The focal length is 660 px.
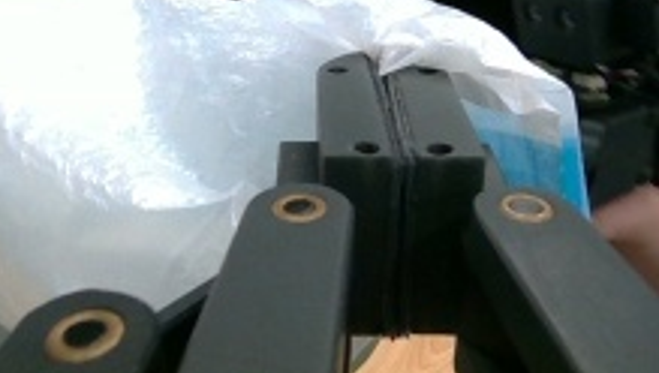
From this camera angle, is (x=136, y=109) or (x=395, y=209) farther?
(x=136, y=109)

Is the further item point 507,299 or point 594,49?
point 594,49

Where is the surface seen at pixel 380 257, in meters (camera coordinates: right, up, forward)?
(0.007, -0.009, 0.090)

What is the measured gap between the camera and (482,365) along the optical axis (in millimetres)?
82

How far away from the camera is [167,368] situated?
0.211ft

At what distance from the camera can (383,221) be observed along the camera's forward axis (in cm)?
8.8

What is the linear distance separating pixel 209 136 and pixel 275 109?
0.016 m

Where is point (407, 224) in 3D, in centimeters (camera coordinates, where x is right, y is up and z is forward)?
(1.1, -0.5, 8.8)

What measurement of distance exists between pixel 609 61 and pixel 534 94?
0.104 m

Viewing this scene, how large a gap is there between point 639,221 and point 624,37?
68 millimetres

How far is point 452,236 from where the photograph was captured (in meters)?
0.088

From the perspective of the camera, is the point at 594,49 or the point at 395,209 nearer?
the point at 395,209

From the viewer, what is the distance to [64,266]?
0.131 meters

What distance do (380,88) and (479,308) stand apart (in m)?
0.044

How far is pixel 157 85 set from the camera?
0.150 meters

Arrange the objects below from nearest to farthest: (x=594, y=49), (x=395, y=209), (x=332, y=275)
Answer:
(x=332, y=275) < (x=395, y=209) < (x=594, y=49)

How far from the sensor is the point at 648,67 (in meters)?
0.225

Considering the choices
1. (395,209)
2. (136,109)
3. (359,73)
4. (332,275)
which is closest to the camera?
(332,275)

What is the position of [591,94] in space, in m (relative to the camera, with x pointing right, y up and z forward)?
(0.092, 0.032, 0.225)

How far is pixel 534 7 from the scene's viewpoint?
0.772 feet

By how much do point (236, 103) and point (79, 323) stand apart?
8.8cm

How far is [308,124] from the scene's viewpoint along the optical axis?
138 mm
